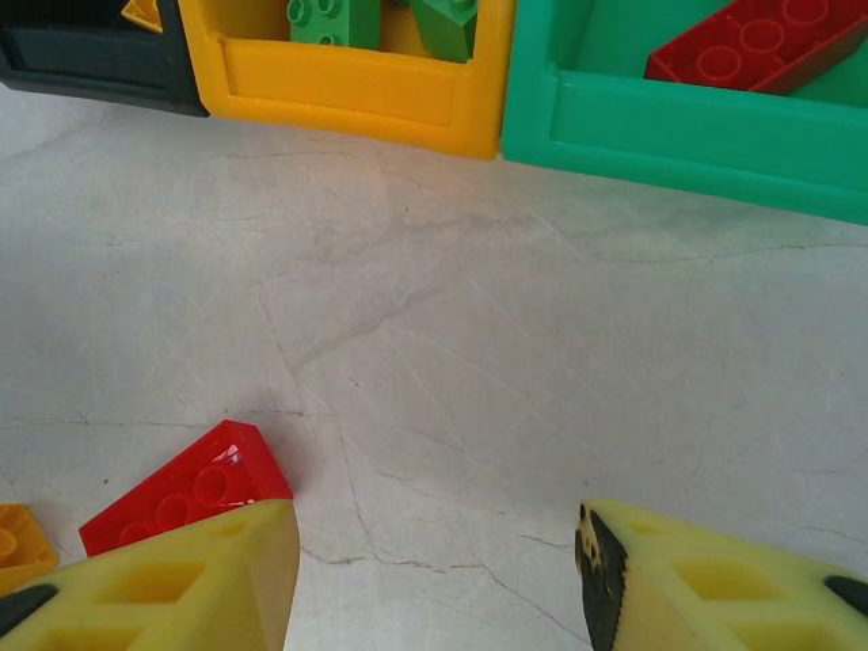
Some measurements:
Counting pixel columns from the left edge, does the red lego at (227,471) come before the middle column?
=> Yes
If the red lego at (227,471) drifted to the right in the image, would it gain clearance from the orange lego at (29,556)?
=> Yes
Nudging the orange lego at (29,556) sideways with fingers on its right side in the camera's view: toward the gripper or away from the gripper?
=> Away from the gripper
